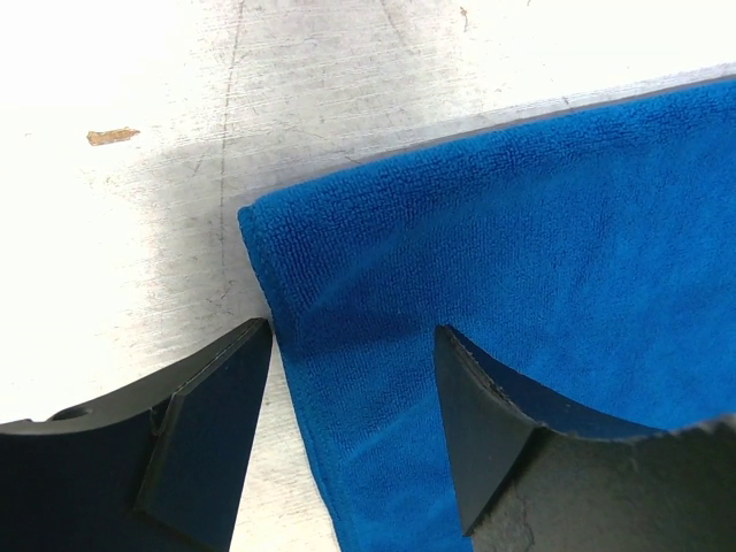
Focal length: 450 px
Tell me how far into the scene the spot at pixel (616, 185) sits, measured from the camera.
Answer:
~14.9 cm
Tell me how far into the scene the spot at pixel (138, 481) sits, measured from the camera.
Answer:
~6.8 cm
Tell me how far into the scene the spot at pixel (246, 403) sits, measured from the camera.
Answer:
~12.4 cm
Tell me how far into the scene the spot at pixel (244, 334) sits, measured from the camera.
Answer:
~12.9 cm
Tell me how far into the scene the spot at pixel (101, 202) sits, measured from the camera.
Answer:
~12.2 cm
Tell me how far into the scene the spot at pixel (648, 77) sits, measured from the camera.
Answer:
~13.8 cm
